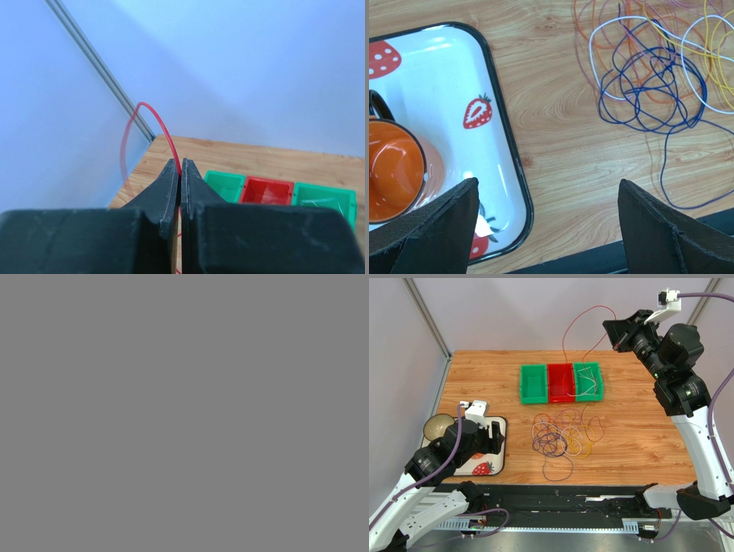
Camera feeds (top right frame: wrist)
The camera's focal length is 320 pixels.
How far away from the viewer does the strawberry-print tray located at 496,136 sit? In centimeters, please. Round it.
Answer:
37
How far forward is the orange mug located at 372,170, measured from the fingertips along where the gripper points? In centimeters, please. Round it.
Answer:
12
In this picture, the orange mug located at 372,170 is left of the gripper or right?
Answer:
left
What's the left-right separation from the fingertips to the strawberry-print tray located at 496,136? In centimeters, please. Round it.
Answer:
left by 6
